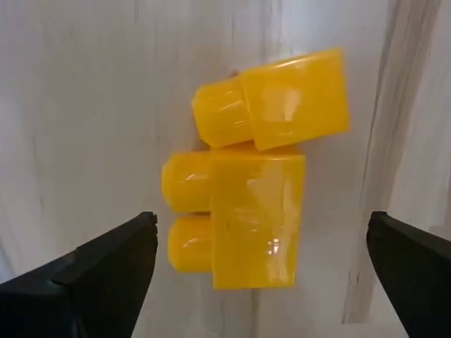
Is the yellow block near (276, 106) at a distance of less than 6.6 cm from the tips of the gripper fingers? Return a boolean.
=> True
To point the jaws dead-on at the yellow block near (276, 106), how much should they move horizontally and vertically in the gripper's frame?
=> 0.5 cm to the right, 3.9 cm up
